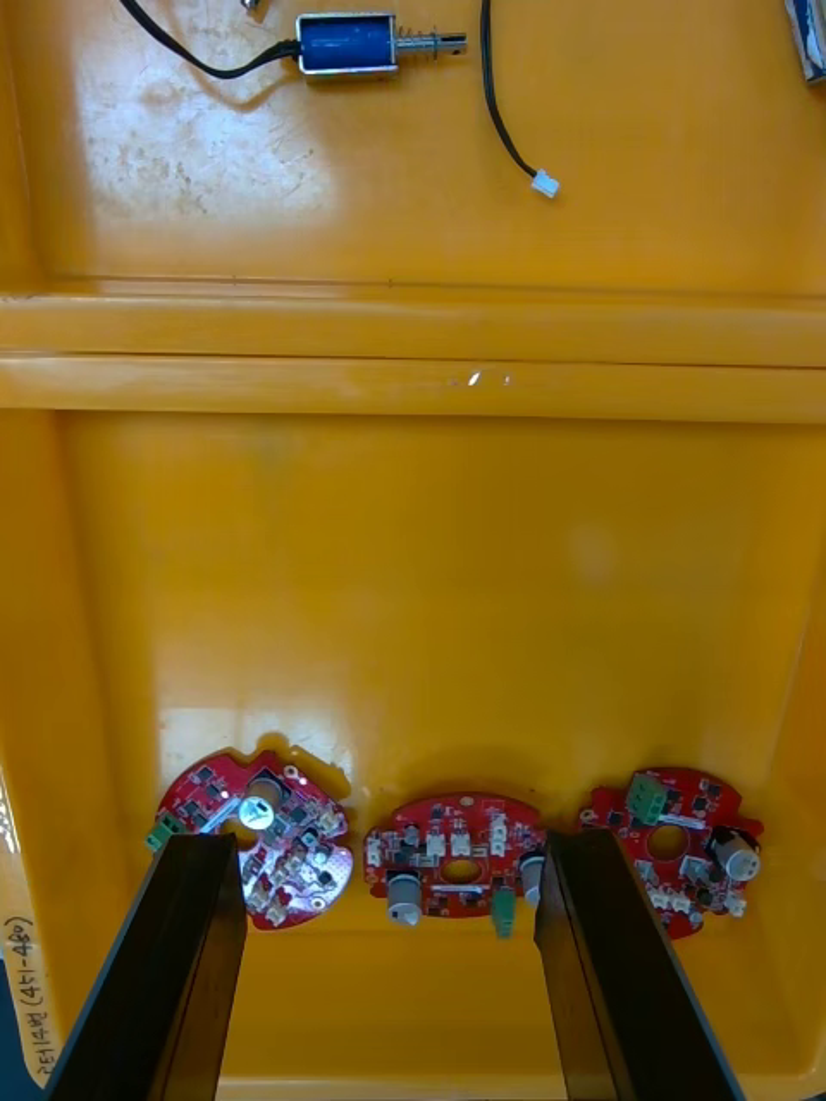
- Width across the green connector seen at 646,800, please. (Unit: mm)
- 16 millimeters
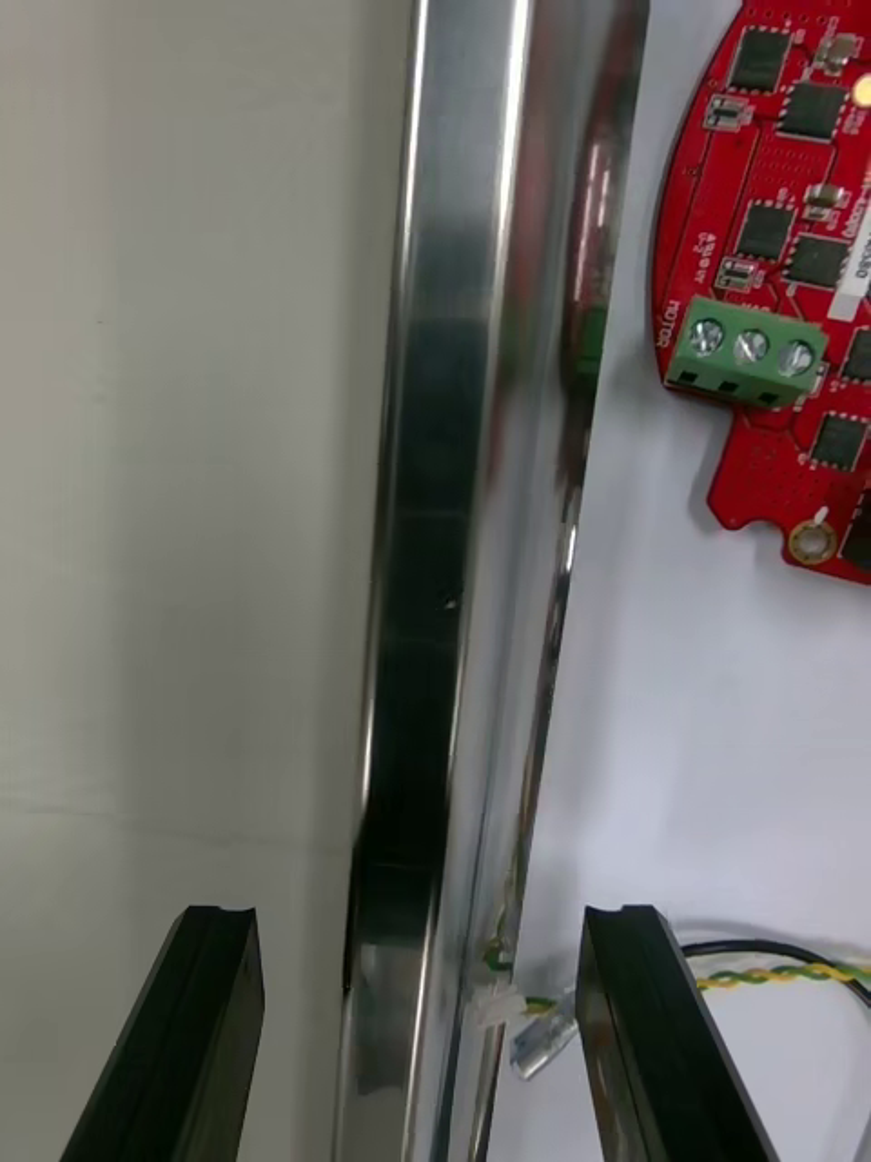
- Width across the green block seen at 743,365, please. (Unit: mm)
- 11 millimeters
